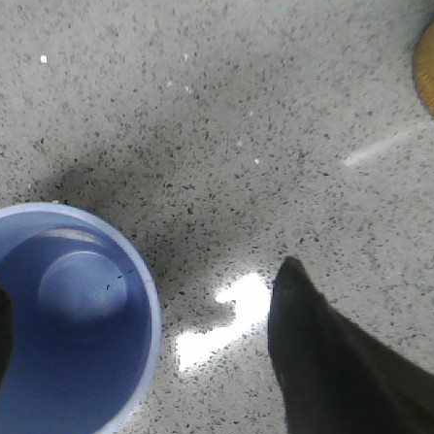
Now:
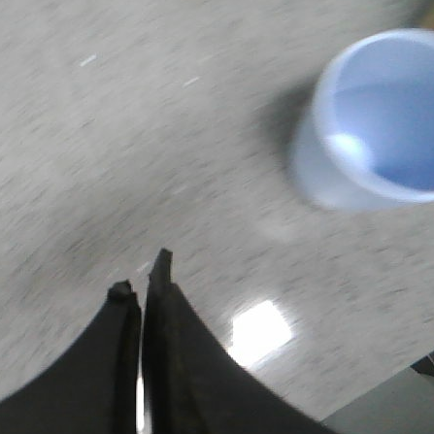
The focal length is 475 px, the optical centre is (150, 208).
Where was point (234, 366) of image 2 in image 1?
on the gripper
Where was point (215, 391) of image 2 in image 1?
on the gripper
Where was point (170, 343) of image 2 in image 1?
on the gripper
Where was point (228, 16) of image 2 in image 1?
out of view
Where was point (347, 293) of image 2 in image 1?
hidden
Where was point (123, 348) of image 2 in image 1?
on the gripper
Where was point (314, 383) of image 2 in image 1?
out of view
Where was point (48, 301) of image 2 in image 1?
out of view
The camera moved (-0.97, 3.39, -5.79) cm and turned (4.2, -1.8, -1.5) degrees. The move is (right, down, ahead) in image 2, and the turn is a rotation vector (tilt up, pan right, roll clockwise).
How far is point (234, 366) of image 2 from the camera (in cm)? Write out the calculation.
In image 1: it moves with the camera, so can't triangulate
Depth by eye ≈ 8.2 cm
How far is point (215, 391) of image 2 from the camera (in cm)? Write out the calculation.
In image 1: it moves with the camera, so can't triangulate
Depth by eye ≈ 7.2 cm
